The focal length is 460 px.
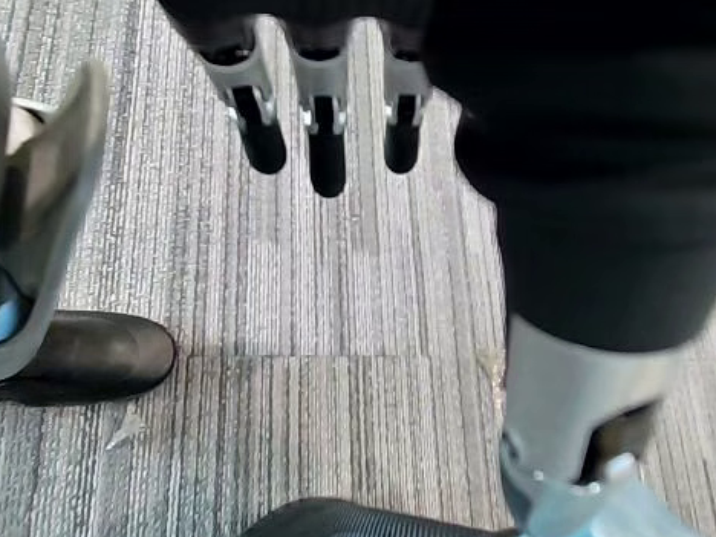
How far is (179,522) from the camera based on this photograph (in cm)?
35.3

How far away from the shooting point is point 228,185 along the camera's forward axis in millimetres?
444

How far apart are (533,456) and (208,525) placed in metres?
0.362

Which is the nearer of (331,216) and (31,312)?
(31,312)

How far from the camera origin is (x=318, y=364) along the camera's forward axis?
1.396ft

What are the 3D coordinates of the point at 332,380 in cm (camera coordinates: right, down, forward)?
(-2.3, 10.2, 42.5)

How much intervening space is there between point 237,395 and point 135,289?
4.77 inches

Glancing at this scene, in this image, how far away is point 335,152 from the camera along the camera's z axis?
16.7 centimetres

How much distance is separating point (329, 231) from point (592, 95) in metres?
0.430

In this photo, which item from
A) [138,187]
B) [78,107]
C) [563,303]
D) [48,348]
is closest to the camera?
[563,303]

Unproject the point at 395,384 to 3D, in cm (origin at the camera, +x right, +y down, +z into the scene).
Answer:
(3.7, 11.3, 44.7)

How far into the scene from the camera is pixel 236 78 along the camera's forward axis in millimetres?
134

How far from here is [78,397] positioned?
0.334 metres

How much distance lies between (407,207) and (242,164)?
0.182 meters

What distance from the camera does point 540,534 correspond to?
8.6cm

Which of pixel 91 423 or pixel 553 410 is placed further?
pixel 91 423

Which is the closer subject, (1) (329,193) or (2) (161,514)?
(1) (329,193)

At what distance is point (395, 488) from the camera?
418mm

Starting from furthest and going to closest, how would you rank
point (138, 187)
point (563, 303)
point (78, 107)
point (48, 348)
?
1. point (138, 187)
2. point (48, 348)
3. point (78, 107)
4. point (563, 303)

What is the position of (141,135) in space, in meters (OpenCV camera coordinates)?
(-0.194, -0.120, 0.423)

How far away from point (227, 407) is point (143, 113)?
0.273 meters

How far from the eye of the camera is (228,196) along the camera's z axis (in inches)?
17.37

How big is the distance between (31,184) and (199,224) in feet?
0.914
